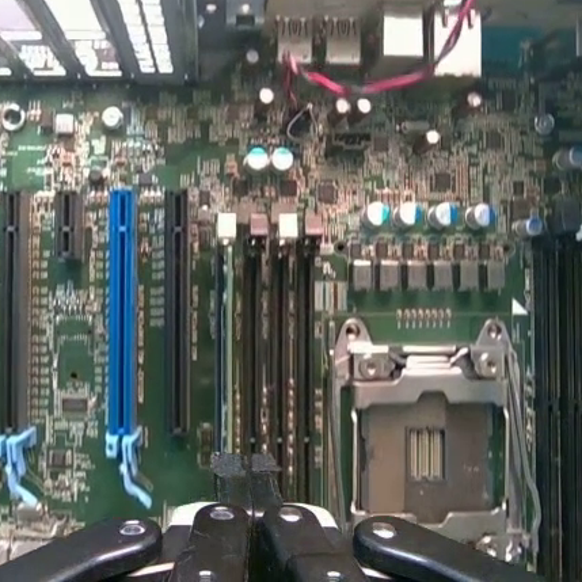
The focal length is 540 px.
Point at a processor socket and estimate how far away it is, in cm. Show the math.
Location: (425, 440)
Opposite edges: (352, 435), (508, 427)
Apparent size = √((508 - 352)² + (435 - 427)²) = 156 px
True size ≈ 6.2 cm
Distance = focal length · true size / apparent size = 540 · 6.2 / 156 = 21.5 cm
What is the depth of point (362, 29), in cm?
19.6
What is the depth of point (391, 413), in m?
0.204
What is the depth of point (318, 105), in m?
0.208
